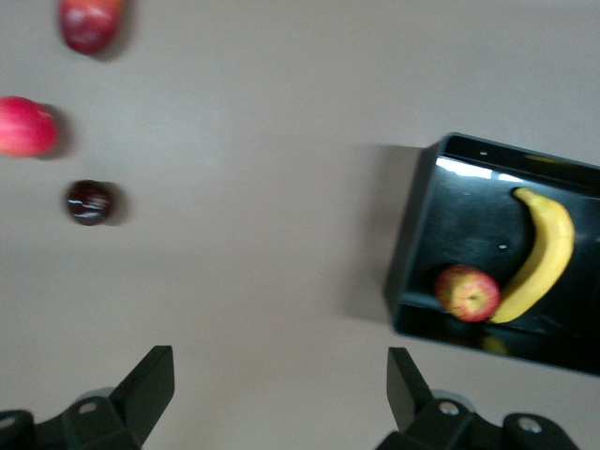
If this photo were flipped left to right, would the apple appear to the right or left of the dark fruit seen at <89, 202>?
(A) left
(B) right
A
Were the apple and the dark fruit seen at <89, 202> swapped, would the camera then see the dark fruit seen at <89, 202> to the right or left of the apple?
(A) right
(B) left
A
Does a band rising from the image's bottom edge touch the apple before it touches the dark fruit seen at <89, 202>?
(A) yes
(B) no
A
